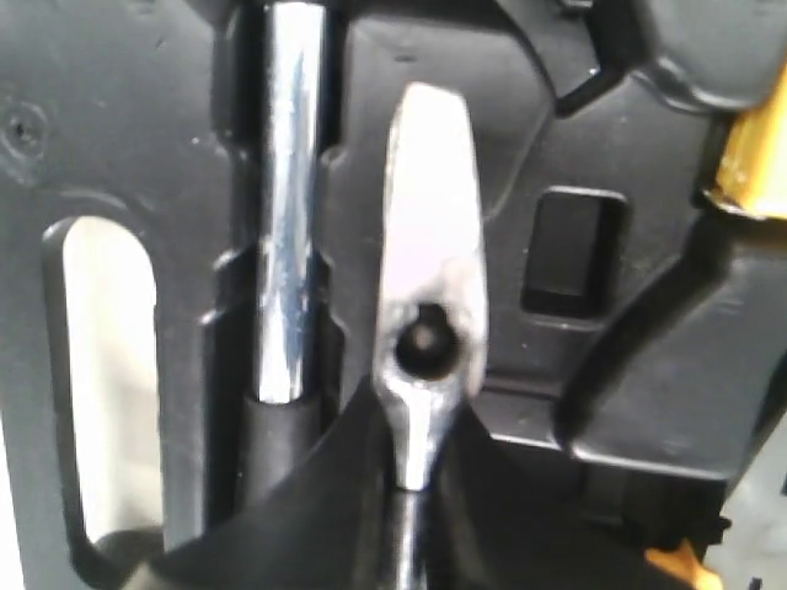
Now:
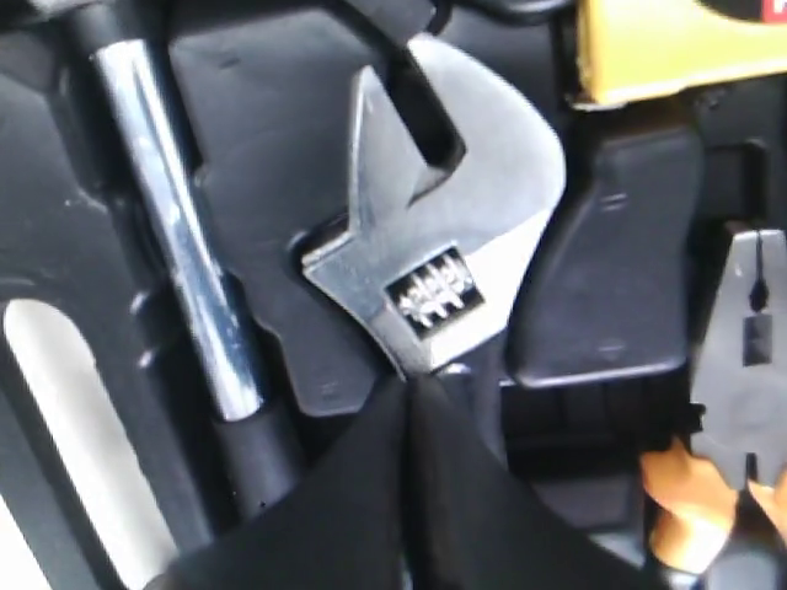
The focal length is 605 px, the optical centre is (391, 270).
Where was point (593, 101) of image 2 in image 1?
[737, 205]
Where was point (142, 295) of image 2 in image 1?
[230, 253]
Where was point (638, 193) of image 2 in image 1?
[755, 304]
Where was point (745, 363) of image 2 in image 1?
[782, 492]
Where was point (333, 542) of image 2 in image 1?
on the gripper
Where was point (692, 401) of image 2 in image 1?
[722, 514]
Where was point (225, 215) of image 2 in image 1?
[342, 201]
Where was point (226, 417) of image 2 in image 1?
[262, 397]
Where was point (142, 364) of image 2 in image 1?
[202, 321]
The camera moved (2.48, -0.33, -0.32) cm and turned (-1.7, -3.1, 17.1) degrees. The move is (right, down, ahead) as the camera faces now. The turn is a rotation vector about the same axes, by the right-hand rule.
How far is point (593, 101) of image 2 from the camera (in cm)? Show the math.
Match in image 1: (737, 205)
Lens distortion: small
Without the rotation = (737, 205) rotated by (1.7, 3.1, -17.1) degrees = (745, 77)
Shift in x = 745 - 593 = 152 px
Pixels from centre = 745 - 391 = 354 px
Depth = (focal length * move right - pixels from centre * move ahead) / shift = (605 * 2.48 - 354 * (-0.32)) / 152 = (1500.4 - (-113.28)) / 152 = 1613.68 / 152 = 10.6 cm
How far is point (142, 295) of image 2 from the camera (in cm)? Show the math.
Match in image 1: (230, 253)
Lens distortion: small
Without the rotation = (230, 253) rotated by (1.7, 3.1, -17.1) degrees = (264, 278)
Shift in x = 264 - 142 = 122 px
Pixels from centre = 264 - 391 = -127 px
Depth = (focal length * move right - pixels from centre * move ahead) / shift = (605 * 2.48 - (-127) * (-0.32)) / 122 = (1500.4 - 40.64) / 122 = 1459.76 / 122 = 12.0 cm
